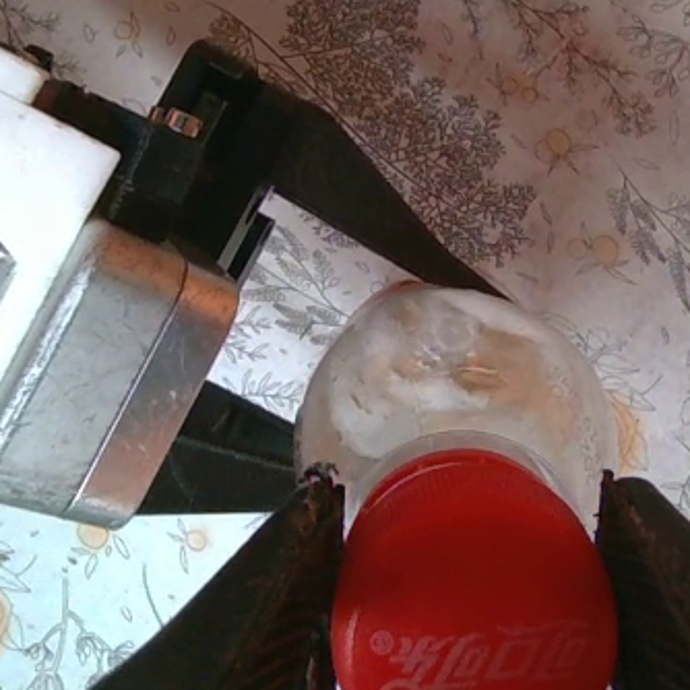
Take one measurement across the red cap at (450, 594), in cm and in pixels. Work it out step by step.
Physical span: about 2.8 cm
Edges: (337, 594), (610, 594)
Apparent span = 610 - 337 = 273 px
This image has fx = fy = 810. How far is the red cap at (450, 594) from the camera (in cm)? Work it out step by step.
Depth = focal length * physical span / apparent span = 810 * 2.8 / 273 = 8.3 cm
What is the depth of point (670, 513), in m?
0.079
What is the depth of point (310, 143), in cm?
18.4
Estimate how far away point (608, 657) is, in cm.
8.0
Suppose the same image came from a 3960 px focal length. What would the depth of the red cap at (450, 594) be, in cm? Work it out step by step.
Depth = focal length * physical span / apparent span = 3960 * 2.8 / 273 = 40.6 cm
